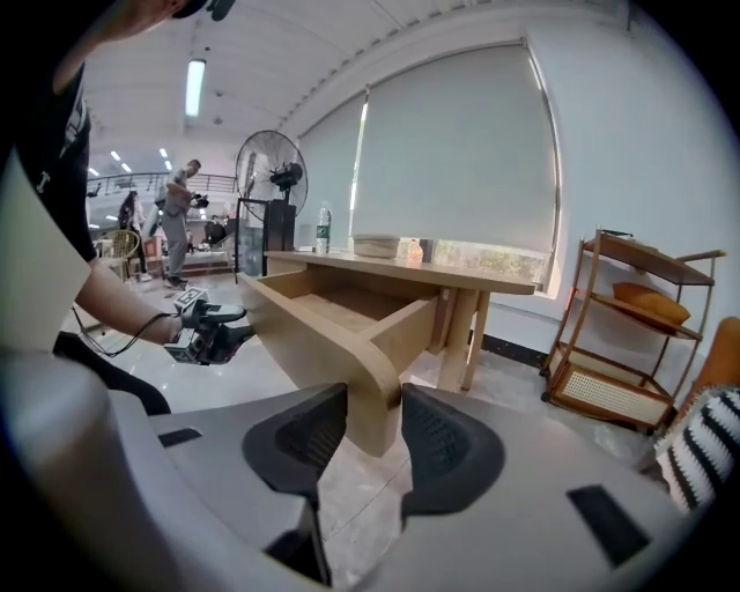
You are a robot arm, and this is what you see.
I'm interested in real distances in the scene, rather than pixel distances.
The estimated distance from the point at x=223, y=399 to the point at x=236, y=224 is 221cm.
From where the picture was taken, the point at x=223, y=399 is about 53cm away.
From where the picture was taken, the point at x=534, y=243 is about 89cm away.
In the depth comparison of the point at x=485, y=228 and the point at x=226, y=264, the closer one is the point at x=485, y=228.
